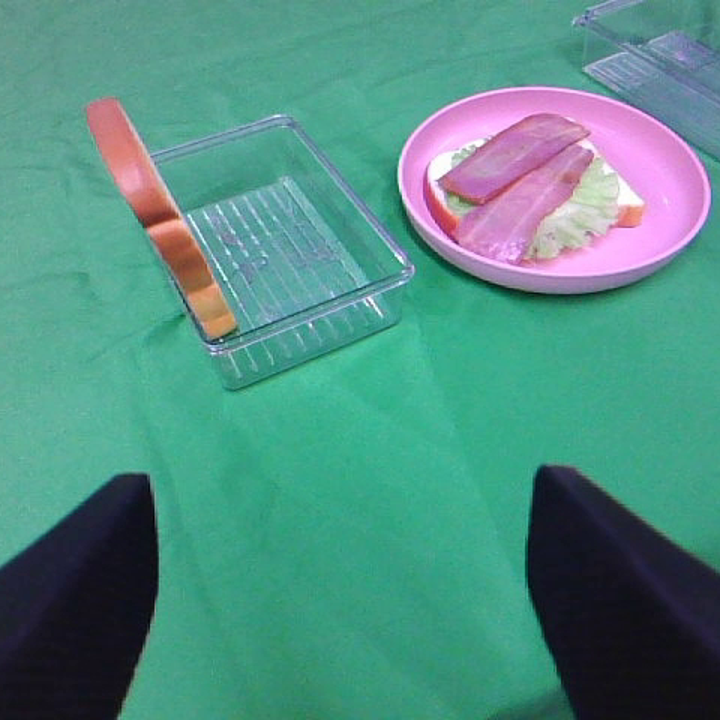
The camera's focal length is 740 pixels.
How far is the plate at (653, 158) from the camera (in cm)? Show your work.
True size ≈ 20.7 cm
Edges: (399, 190), (710, 190)
Size in pixels = 710 - 399 = 311 px
Distance from the camera = focal length * true size / size in pixels = 740 * 20.7 / 311 = 49.3 cm
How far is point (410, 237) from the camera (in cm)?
52.5
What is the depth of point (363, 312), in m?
0.452
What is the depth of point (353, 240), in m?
0.508
